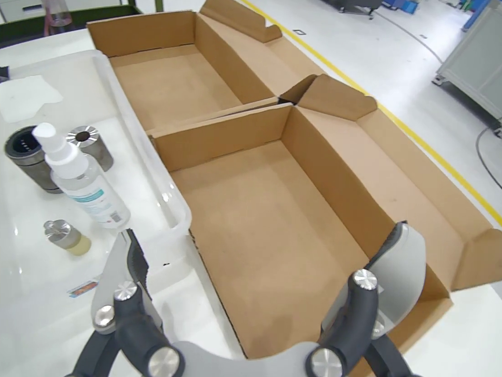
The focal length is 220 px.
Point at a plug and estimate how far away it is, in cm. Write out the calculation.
Location: (64, 237)
Edges: (45, 222), (86, 252)
Size in pixels = sqrt((86 - 45)**2 + (252 - 222)**2) = 51 px
Actual size ~ 5.4 cm
Depth = focal length * actual size / size in pixels = 220 * 5.4 / 51 = 23.3 cm
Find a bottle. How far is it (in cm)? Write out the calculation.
Location: (86, 184)
Edges: (64, 192), (96, 160)
Size in pixels = sqrt((96 - 64)**2 + (192 - 160)**2) = 45 px
Actual size ~ 4.1 cm
Depth = focal length * actual size / size in pixels = 220 * 4.1 / 45 = 20.0 cm
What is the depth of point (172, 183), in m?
0.199
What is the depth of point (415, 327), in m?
0.207
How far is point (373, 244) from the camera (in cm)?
28.8
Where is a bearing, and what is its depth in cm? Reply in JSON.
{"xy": [28, 160], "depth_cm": 22.1}
